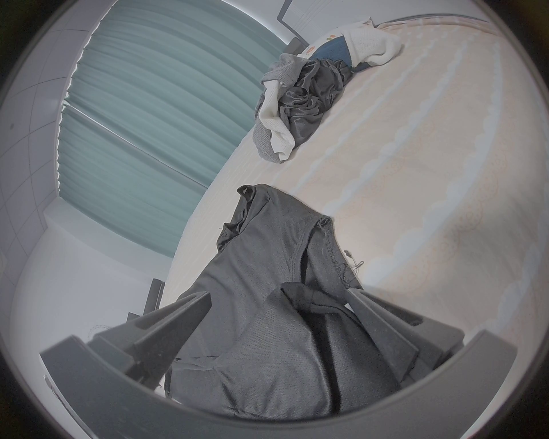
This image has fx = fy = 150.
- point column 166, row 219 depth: 1.81 meters
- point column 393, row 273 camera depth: 0.08 meters
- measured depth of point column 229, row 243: 0.29 meters
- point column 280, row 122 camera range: 0.24 meters
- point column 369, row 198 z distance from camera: 0.12 meters
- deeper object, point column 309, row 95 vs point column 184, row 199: point column 184, row 199
